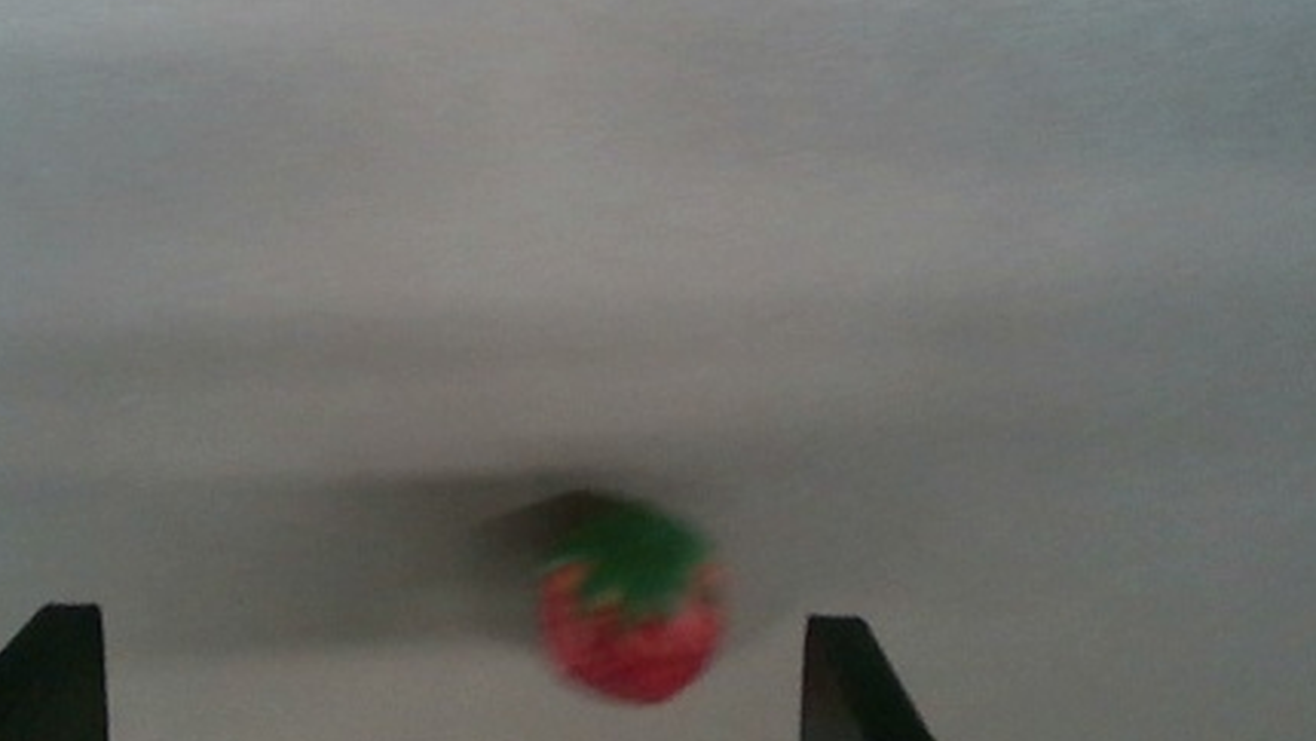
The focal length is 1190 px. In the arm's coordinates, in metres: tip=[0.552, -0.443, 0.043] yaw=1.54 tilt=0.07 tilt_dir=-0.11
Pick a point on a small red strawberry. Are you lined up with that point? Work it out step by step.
Small red strawberry: pixel (631, 589)
Where the gripper would land: (473, 540)
Offset right in the image ≈ 0.026 m
Offset up in the image ≈ 0.002 m
Image right, in the arm's axes = (cos(yaw), sin(yaw)) = (cos(1.54), sin(1.54)) = (0.031, 1.000)
Image up, in the arm's axes = (-sin(yaw), cos(yaw)) = (-1.000, 0.031)
Move = offset right * image right + offset up * image up = 0.026 * (0.031, 1.000) + 0.002 * (-1.000, 0.031) = (-0.001, 0.026) m
Target = tip + move = (0.552, -0.443) + (-0.001, 0.026) = (0.551, -0.417) m
Length of the move = sqrt((-0.001)^2 + 0.026^2) = 0.026 m
Lined up (within 0.02 m)? 0.026 >= 0.02, so no
